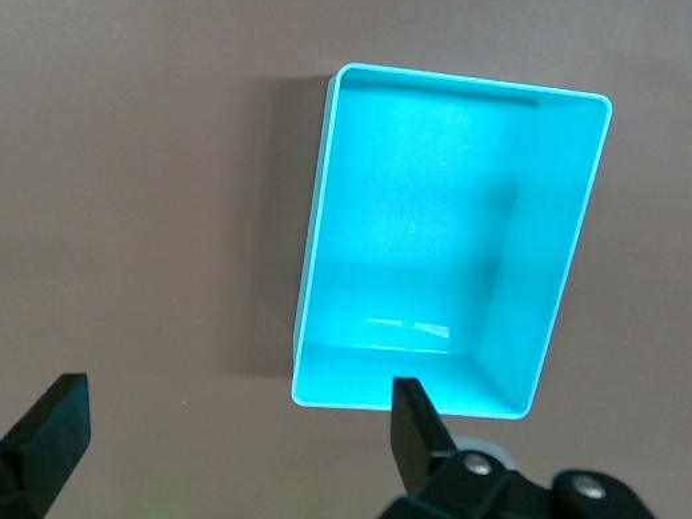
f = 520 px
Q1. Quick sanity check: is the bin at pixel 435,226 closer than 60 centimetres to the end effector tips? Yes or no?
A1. Yes.

